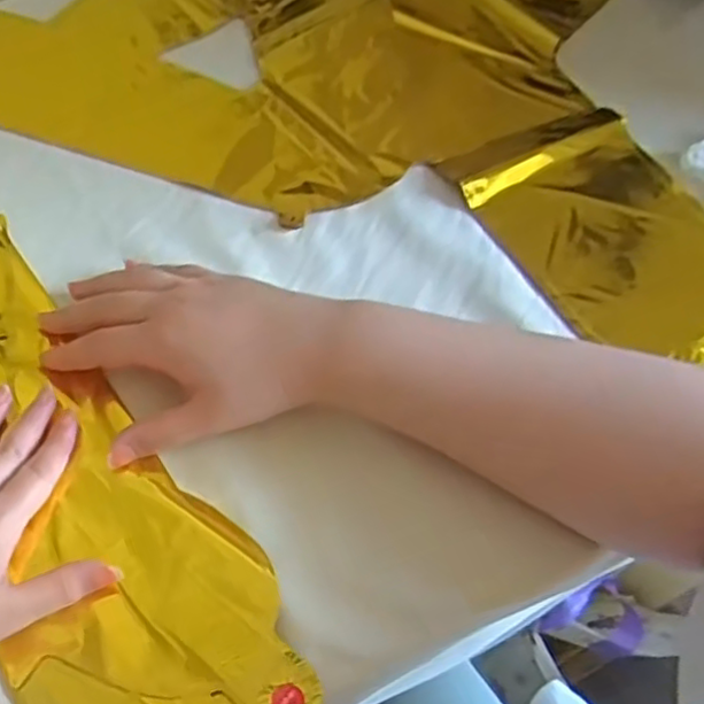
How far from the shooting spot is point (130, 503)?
37.4 centimetres

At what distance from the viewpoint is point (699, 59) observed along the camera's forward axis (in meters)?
0.66

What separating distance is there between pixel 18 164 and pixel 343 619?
37.5 centimetres

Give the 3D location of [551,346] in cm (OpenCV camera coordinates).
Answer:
(9.0, 0.3, 41.4)

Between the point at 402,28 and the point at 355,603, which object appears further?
the point at 402,28

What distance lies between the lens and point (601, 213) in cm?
56.1

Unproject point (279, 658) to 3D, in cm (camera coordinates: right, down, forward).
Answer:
(-3.4, 14.6, 34.1)

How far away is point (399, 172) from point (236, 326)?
0.21 metres

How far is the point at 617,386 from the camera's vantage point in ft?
1.32

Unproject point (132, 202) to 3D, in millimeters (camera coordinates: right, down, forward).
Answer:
(-146, -95, 500)

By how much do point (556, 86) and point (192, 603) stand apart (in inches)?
17.71

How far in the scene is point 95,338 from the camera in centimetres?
40.3

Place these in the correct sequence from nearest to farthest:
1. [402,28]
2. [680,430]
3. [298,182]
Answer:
[680,430] < [298,182] < [402,28]

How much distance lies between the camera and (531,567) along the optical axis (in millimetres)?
403

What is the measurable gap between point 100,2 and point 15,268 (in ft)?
0.87

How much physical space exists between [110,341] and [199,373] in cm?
5.5

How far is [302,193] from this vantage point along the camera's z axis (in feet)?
1.73

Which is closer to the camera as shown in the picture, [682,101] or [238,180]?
[238,180]

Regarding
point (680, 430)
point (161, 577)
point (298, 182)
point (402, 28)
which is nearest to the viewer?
point (161, 577)

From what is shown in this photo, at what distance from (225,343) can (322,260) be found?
0.13 meters

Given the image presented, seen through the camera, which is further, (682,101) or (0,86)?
(682,101)

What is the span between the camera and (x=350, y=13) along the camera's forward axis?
0.64 meters

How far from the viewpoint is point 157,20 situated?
2.004 ft
